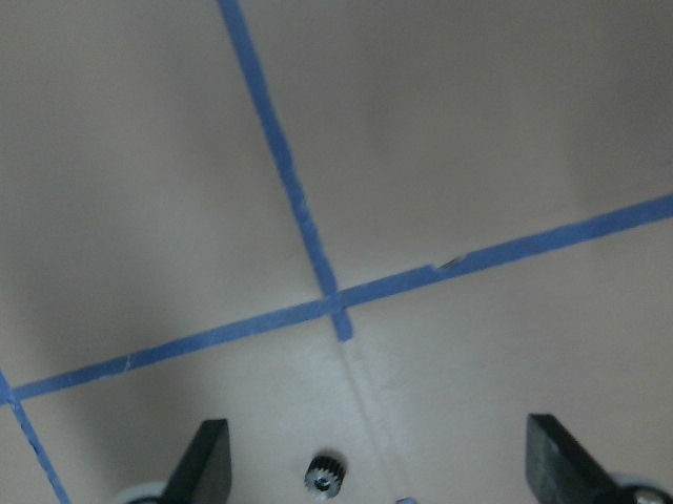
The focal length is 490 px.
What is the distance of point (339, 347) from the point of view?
266mm

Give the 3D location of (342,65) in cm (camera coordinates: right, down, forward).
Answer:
(0.2, -8.7, 22.8)

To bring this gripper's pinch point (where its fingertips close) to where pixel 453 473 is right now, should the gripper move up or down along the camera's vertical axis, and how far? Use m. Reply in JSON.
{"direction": "down", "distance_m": 0.065}

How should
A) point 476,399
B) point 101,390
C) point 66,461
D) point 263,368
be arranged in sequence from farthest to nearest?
1. point 66,461
2. point 101,390
3. point 263,368
4. point 476,399

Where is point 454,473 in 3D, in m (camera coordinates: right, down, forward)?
(0.064, 0.123, 0.271)

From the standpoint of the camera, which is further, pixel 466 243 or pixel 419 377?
pixel 419 377

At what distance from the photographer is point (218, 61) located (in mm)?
240

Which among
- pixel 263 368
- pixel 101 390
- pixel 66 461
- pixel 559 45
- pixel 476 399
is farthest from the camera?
pixel 66 461

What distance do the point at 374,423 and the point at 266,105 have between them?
0.181 m

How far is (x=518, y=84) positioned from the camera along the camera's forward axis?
0.214 meters

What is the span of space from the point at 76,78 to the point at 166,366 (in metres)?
0.170

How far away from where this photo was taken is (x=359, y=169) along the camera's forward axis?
0.784 ft

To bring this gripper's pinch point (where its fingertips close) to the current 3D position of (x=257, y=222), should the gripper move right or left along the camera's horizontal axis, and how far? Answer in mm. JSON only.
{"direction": "left", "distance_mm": 55}

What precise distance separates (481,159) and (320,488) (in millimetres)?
207

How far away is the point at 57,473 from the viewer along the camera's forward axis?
34.1 centimetres

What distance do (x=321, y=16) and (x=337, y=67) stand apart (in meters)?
0.024

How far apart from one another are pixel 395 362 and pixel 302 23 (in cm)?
17.6

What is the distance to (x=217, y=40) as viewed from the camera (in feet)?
0.780

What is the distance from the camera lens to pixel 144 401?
307mm

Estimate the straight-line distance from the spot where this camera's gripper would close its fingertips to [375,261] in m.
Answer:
0.104

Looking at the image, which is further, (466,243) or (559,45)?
(466,243)

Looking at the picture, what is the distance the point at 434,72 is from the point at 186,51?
12.2 centimetres

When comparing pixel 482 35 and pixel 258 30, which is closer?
pixel 482 35

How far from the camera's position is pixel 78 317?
30.1 centimetres

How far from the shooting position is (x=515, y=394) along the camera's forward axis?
0.251m

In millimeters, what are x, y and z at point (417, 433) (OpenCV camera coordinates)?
(44, 100, 270)

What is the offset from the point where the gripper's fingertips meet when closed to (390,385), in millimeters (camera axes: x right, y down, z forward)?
(16, 15, 106)
